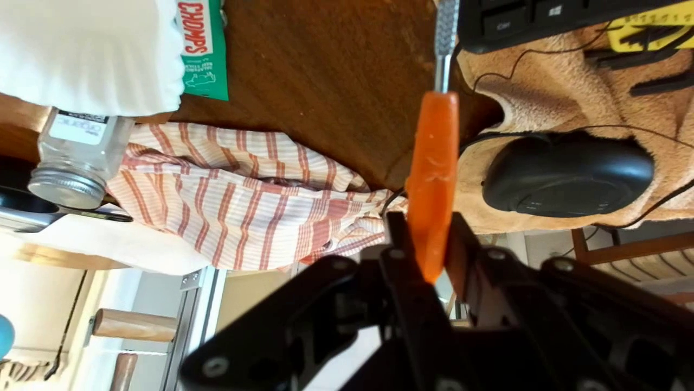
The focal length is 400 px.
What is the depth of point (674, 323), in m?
0.10
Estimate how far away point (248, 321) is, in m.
0.10
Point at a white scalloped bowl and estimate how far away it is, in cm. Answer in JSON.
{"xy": [90, 50], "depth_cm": 26.8}
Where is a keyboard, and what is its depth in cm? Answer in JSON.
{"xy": [500, 23], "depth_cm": 19.9}
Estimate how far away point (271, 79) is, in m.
0.31
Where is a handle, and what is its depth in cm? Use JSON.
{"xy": [430, 185], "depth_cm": 15.0}
